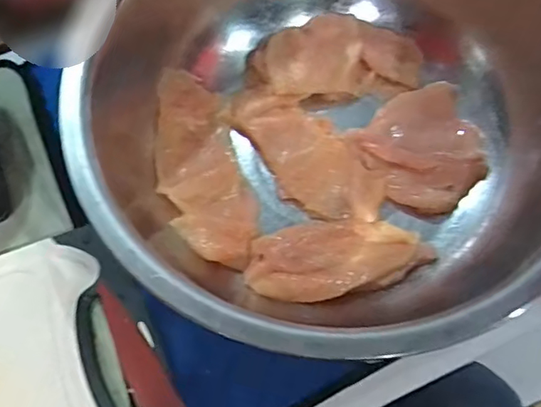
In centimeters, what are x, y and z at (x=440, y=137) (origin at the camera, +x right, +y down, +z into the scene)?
(14.4, -5.6, 44.5)

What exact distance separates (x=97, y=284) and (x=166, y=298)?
0.134m

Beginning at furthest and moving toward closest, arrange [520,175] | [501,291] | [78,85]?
[520,175]
[78,85]
[501,291]

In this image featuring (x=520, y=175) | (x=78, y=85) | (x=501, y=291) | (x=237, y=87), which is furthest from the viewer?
(x=237, y=87)

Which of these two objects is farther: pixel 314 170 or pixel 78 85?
pixel 314 170

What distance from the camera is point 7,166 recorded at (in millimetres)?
467

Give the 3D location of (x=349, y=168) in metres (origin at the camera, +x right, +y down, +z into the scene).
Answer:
(0.067, -0.030, 0.447)

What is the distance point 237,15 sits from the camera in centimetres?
46.7

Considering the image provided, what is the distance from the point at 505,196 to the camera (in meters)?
0.402

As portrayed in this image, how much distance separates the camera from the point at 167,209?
425mm

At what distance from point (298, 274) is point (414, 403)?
0.415 ft

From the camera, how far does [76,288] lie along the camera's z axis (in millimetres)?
420

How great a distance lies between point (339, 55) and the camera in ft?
1.551

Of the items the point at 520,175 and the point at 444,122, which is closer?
the point at 520,175

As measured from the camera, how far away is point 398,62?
483 millimetres

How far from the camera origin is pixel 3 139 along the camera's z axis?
1.562ft

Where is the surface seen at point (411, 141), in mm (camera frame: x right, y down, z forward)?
(120, -53, 448)

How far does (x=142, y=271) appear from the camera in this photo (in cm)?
31.4

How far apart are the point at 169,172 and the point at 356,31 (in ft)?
0.697

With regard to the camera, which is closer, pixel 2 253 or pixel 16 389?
pixel 16 389

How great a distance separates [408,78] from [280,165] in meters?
0.146

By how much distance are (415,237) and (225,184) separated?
162mm

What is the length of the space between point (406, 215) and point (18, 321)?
32.3cm
